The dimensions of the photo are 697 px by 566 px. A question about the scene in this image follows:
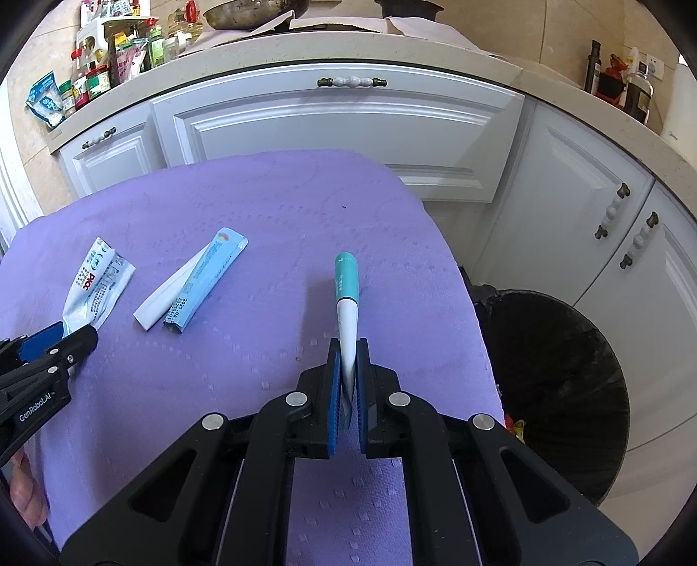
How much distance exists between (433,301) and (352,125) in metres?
0.429

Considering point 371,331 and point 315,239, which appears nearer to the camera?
point 371,331

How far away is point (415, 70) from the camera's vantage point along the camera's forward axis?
0.369m

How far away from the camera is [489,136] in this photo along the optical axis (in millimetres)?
479

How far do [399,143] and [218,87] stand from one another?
37.2cm

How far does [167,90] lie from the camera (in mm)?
339

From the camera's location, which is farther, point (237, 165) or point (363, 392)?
point (237, 165)

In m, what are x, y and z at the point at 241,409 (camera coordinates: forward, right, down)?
(0.110, -0.051, 0.061)

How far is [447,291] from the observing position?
6.27 inches

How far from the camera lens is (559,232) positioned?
0.435m

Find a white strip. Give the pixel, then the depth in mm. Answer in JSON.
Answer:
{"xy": [170, 291], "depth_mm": 144}

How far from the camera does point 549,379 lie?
27.6cm

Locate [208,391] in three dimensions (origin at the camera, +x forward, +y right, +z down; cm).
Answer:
(11.5, -7.2, 5.6)

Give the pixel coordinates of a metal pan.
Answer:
[252, 13]

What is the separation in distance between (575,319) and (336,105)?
505mm

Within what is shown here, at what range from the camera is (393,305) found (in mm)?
152

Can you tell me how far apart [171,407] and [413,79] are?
557 mm

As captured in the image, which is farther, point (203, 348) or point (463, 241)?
point (463, 241)

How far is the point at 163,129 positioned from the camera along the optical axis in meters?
0.371
